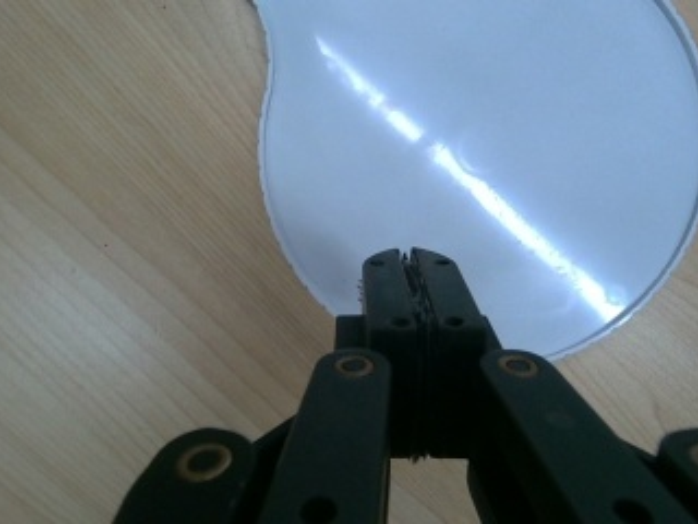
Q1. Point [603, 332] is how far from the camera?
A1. ~17.6 centimeters.

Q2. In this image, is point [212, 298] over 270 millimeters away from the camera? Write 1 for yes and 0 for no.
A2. 0

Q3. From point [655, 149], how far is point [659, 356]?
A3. ~8.3 centimeters.

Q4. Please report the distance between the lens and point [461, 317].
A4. ~8.3 centimeters.

